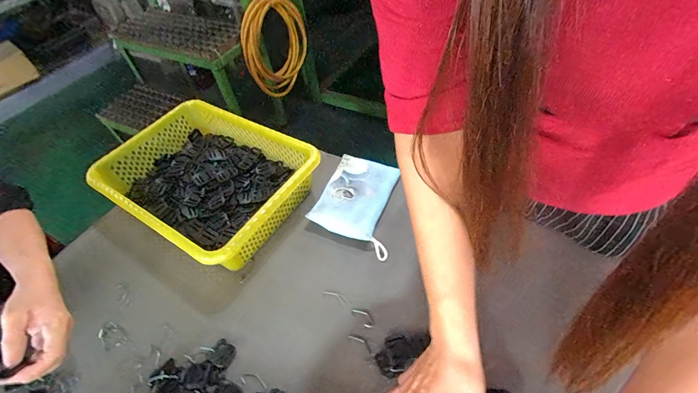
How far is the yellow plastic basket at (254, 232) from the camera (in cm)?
59.3
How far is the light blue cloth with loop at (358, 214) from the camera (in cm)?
57.6
